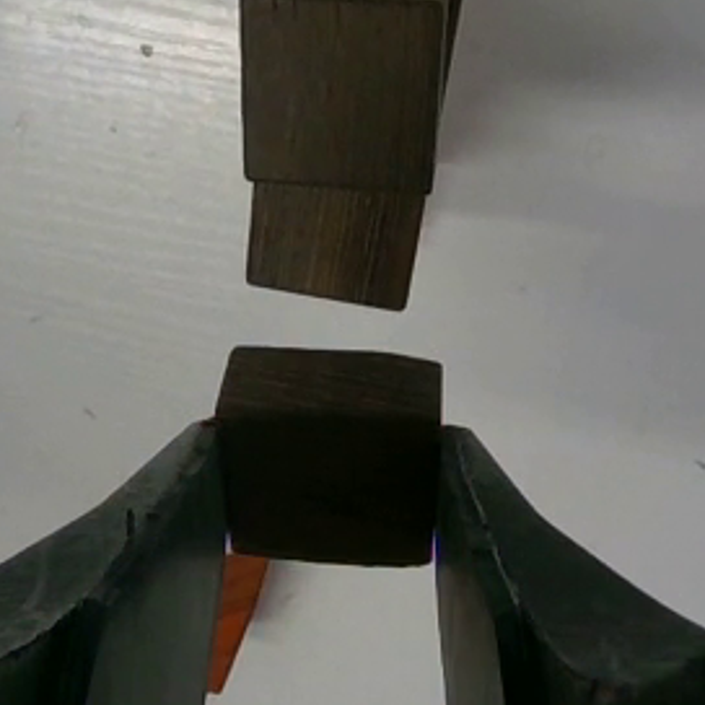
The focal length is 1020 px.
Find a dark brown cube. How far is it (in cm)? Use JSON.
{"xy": [330, 431], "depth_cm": 13.6}
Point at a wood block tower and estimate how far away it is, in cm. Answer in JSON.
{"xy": [348, 97], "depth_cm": 15.1}
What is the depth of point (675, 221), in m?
0.249
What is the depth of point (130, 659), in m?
0.090
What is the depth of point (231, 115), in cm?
24.8
